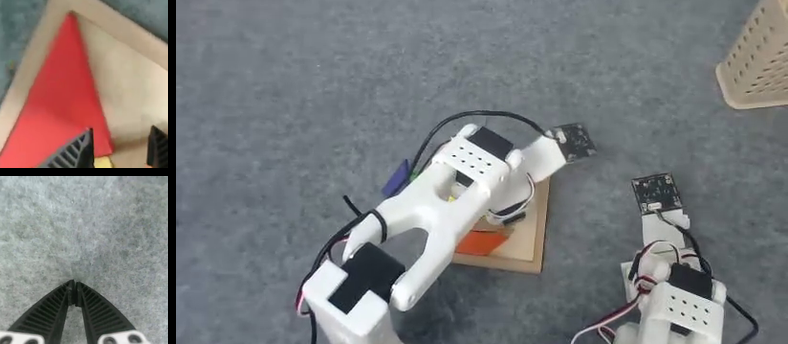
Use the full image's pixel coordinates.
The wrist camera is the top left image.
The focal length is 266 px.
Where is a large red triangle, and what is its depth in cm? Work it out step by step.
Position in the image: (60, 107)
Edges: (29, 93), (108, 130)
Span in the image = √((108 - 29)² + (130 - 93)²) = 87 px
Physical span ≈ 4.0 cm
Distance from the camera = focal length × physical span / span in the image = 266 × 4.0 / 87 = 12.2 cm
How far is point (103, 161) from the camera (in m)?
0.135
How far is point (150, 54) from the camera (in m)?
0.116
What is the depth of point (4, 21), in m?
0.116
